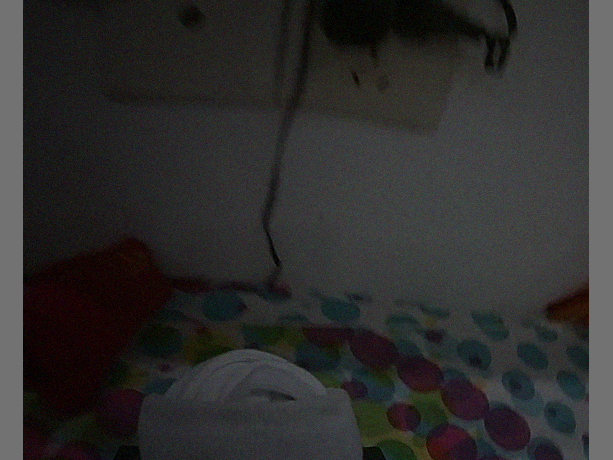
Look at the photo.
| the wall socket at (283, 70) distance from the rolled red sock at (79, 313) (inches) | 6 |
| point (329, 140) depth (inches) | 10 |
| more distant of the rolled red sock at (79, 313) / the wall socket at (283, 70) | wall socket |
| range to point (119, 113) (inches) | 9 |
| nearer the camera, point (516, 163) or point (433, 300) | point (516, 163) |
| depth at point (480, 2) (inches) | 8 |
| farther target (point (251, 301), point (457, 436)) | point (251, 301) |
